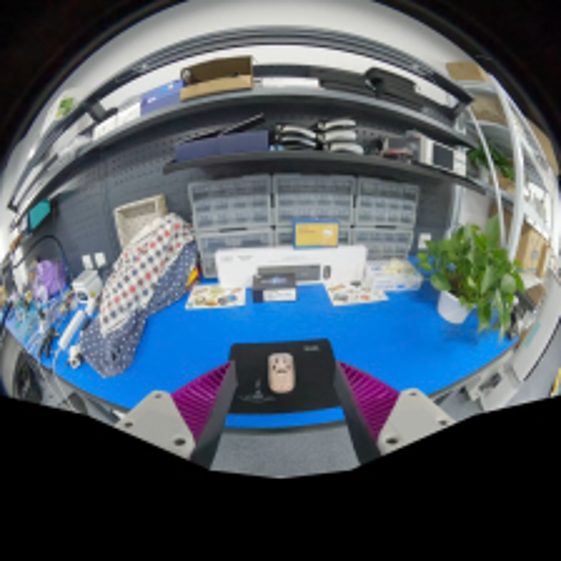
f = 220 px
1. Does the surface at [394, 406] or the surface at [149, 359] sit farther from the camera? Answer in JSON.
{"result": "surface at [149, 359]"}
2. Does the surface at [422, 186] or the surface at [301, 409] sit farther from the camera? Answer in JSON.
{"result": "surface at [422, 186]"}
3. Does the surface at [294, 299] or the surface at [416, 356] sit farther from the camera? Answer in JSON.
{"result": "surface at [294, 299]"}
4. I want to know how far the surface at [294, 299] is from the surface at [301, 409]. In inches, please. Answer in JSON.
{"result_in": 15.2}
